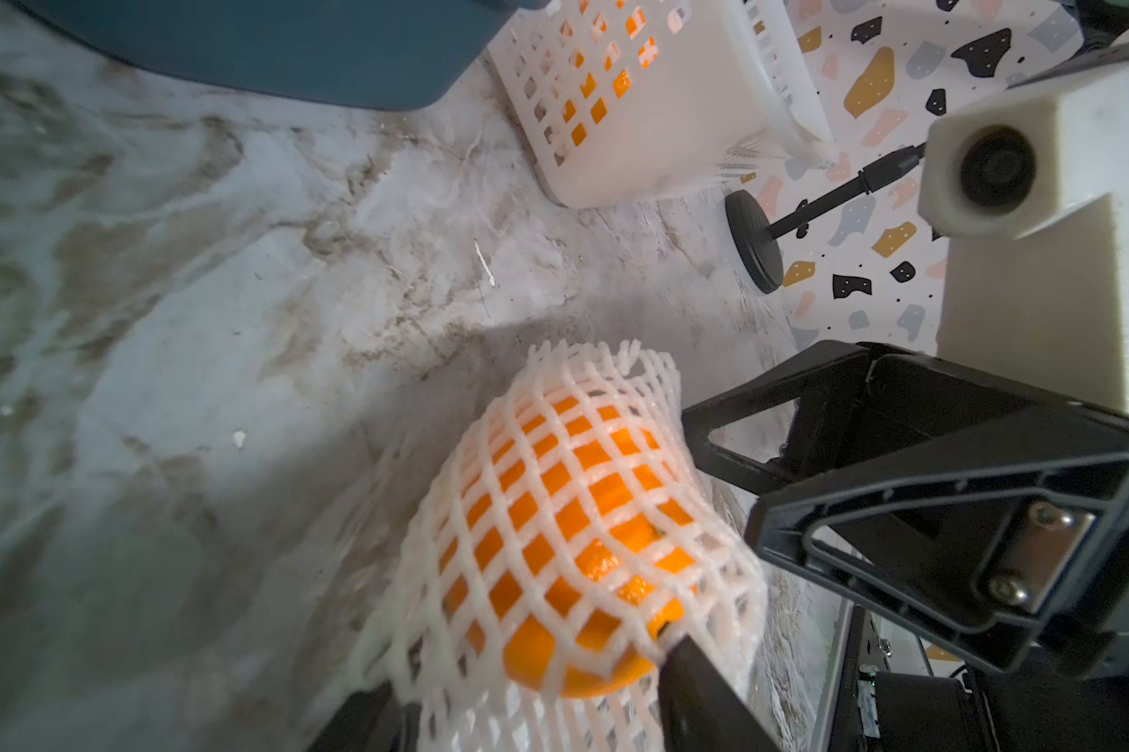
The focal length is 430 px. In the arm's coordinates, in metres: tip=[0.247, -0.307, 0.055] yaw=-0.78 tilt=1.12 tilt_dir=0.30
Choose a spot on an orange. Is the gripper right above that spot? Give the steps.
Orange: at (612, 487)
Going straight down, the gripper lands at: (538, 647)
Gap right in the image ~ -0.003 m
Gap up in the image ~ 0.028 m
Image right, in the arm's axes = (cos(yaw), sin(yaw)) = (cos(-0.78), sin(-0.78)) = (0.711, -0.703)
Image up, in the arm's axes = (-sin(yaw), cos(yaw)) = (0.703, 0.711)
Move = gap right * image right + gap up * image up = -0.003 * (0.711, -0.703) + 0.028 * (0.703, 0.711) = (0.018, 0.022) m
Target = tip + move = (0.247, -0.307) + (0.018, 0.022) = (0.265, -0.285) m
Distance to move = sqrt(0.018**2 + 0.022**2) = 0.028 m
Lined up (within 0.02 m)? 0.028 >= 0.02, so no
